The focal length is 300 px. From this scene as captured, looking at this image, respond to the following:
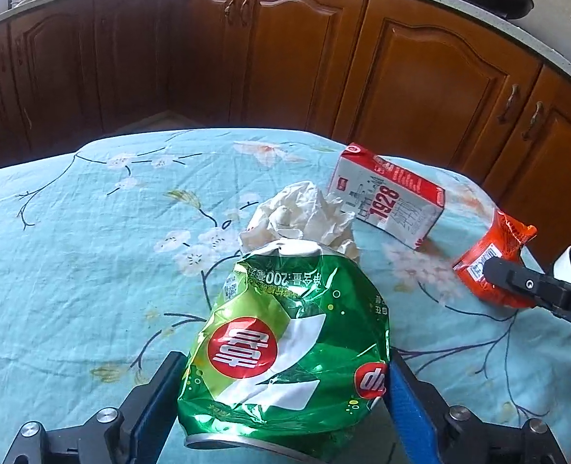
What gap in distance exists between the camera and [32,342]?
118 millimetres

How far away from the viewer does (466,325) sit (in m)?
0.175

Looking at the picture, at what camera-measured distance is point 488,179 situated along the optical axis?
64.1cm

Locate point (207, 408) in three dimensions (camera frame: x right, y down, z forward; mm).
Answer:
(-26, 57, 83)

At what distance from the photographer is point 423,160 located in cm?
74.7

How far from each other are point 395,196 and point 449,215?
0.101 meters

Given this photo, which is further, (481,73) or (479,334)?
(481,73)

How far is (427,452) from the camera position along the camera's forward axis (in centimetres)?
5.7

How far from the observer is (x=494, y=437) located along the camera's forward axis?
0.054 m

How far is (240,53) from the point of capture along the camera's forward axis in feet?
3.076

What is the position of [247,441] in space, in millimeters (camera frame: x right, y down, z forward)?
(-12, 63, 74)

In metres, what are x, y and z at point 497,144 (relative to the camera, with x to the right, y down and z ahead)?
(0.518, -0.238, 0.582)

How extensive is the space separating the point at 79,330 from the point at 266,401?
0.393 ft

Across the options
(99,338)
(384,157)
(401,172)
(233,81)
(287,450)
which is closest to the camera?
(287,450)

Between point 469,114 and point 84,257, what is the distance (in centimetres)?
79.4

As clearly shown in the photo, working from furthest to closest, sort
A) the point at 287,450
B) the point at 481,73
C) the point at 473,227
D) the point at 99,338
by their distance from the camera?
the point at 481,73, the point at 473,227, the point at 99,338, the point at 287,450

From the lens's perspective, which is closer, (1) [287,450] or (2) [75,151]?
(1) [287,450]

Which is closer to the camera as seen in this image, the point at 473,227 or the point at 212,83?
the point at 473,227

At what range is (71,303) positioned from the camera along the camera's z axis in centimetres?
14.2

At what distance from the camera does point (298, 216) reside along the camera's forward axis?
0.506 ft

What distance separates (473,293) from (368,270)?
92 mm

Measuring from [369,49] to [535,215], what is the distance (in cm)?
61.4

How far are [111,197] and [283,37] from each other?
33.67 inches
